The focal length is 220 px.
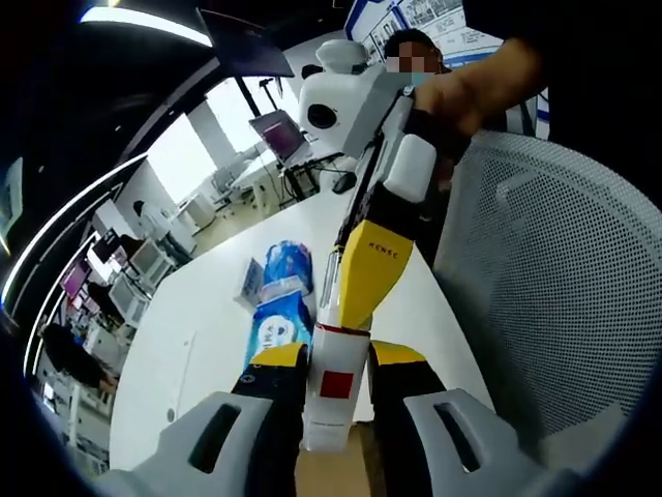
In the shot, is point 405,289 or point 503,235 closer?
point 503,235

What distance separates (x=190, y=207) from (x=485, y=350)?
5175 mm

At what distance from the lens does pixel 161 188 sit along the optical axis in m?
4.069

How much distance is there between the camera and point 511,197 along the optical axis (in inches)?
6.27

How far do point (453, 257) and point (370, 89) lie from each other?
0.804 ft

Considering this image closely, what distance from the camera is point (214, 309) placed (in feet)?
1.639

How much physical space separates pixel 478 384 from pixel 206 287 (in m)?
0.730

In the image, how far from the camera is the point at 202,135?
12.466ft

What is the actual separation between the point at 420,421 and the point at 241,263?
25.67 inches

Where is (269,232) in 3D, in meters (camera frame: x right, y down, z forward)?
(-0.223, -0.046, 0.682)

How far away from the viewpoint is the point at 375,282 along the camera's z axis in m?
0.093

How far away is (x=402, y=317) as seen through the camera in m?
0.293

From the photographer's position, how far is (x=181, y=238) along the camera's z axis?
3353 millimetres

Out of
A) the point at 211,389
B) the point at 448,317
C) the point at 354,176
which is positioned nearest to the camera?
the point at 448,317

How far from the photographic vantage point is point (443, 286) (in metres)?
0.308

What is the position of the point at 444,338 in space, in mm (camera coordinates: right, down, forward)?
(136, 118, 242)

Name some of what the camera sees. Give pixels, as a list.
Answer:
- white mesh chair (563, 280)
- small clear bottle (332, 398)

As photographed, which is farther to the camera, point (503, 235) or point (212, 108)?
point (212, 108)
